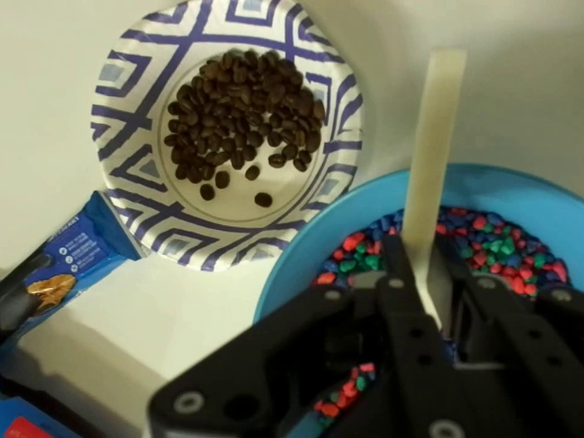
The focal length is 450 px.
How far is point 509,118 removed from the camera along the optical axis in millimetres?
229

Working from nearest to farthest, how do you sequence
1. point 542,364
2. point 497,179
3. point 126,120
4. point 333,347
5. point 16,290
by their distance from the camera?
point 542,364 < point 333,347 < point 497,179 < point 126,120 < point 16,290

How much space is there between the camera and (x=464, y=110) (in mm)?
235

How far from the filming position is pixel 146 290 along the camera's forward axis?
28.9 centimetres

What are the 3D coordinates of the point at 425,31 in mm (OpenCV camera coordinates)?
(73, -103, 239)

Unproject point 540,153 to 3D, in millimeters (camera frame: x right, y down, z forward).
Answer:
(131, -35, 225)

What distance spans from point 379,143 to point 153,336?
0.183 m

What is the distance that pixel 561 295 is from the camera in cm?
11.4

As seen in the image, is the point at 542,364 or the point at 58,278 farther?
the point at 58,278

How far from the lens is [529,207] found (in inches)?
7.18

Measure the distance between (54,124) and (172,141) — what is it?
8.8 centimetres

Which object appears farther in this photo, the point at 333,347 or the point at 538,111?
the point at 538,111

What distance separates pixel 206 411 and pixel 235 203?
7.55 inches

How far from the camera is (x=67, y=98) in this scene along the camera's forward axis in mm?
301

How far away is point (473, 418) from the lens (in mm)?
70

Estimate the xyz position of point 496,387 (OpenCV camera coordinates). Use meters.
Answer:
(0.041, 0.034, 0.087)

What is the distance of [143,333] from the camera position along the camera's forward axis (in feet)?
0.952

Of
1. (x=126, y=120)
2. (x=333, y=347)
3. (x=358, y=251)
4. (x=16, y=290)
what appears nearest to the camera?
(x=333, y=347)

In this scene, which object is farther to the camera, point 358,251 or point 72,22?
point 72,22

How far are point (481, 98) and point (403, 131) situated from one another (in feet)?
0.146

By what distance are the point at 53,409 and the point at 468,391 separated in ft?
0.912

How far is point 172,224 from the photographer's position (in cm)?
25.5
